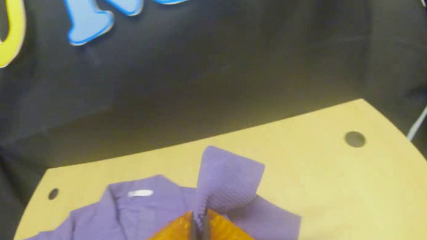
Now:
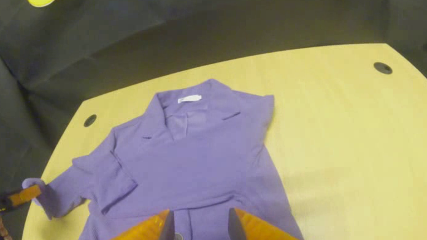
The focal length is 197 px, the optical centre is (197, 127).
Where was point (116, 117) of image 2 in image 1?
[76, 196]
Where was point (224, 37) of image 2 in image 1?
[177, 119]
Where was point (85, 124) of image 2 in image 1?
[49, 197]
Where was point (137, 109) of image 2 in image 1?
[94, 194]
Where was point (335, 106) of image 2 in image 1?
[292, 204]
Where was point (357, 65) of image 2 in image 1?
[325, 140]
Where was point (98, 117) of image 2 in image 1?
[60, 192]
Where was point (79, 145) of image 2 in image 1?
[43, 219]
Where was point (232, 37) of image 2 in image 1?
[185, 118]
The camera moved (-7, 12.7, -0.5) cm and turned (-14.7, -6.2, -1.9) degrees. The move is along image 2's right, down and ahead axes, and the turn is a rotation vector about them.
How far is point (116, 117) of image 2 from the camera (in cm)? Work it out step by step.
In image 1: (76, 196)
Lens distortion: too large to triangulate
Depth by eye ≈ 55.2 cm
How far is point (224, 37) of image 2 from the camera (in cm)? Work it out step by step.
In image 1: (177, 119)
Lens distortion: too large to triangulate
Depth by eye ≈ 48.2 cm
